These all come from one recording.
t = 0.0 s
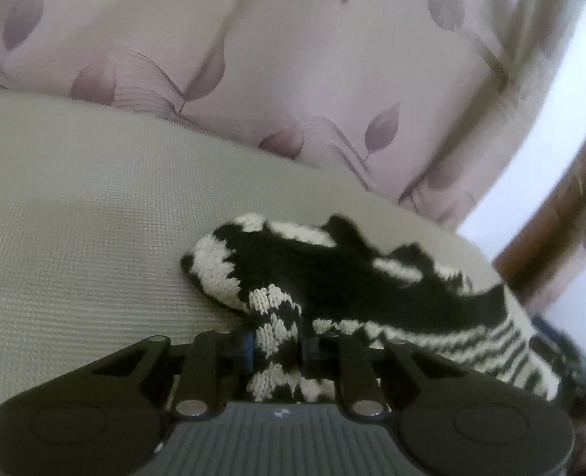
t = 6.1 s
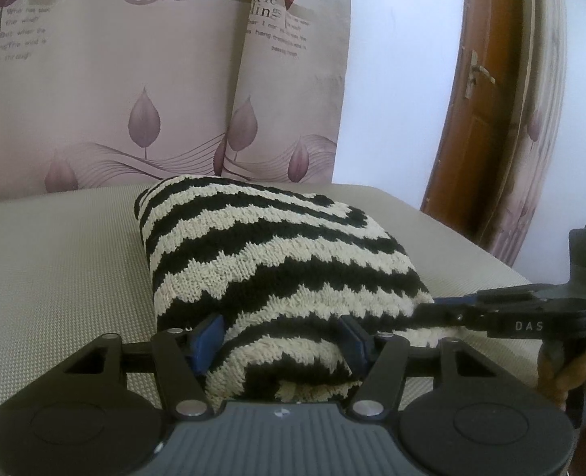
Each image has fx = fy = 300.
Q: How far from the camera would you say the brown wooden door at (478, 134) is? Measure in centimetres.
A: The camera is 87.9 cm from the brown wooden door at (478, 134).
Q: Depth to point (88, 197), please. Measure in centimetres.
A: Looks like 35.6 cm.
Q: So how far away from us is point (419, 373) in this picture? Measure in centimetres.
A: Maybe 8.7 cm.
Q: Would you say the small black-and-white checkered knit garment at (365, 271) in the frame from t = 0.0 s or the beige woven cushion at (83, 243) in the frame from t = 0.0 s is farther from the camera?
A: The small black-and-white checkered knit garment is farther.
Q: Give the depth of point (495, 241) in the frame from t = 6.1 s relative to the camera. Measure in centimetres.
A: 106.8 cm or so.
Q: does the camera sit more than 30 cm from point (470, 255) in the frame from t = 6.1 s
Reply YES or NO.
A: YES
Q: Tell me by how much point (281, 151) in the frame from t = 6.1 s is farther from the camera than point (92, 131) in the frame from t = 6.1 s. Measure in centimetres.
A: Around 18.3 cm, I think.
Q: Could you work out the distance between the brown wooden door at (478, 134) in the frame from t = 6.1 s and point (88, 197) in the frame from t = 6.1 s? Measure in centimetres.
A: About 112.4 cm apart.
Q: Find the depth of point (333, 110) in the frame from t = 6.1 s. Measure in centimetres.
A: Somewhere near 56.7 cm.
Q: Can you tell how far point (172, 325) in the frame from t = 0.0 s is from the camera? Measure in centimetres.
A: Roughly 14.2 cm from the viewpoint.
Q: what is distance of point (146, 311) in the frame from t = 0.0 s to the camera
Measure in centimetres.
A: The depth is 13.9 cm.
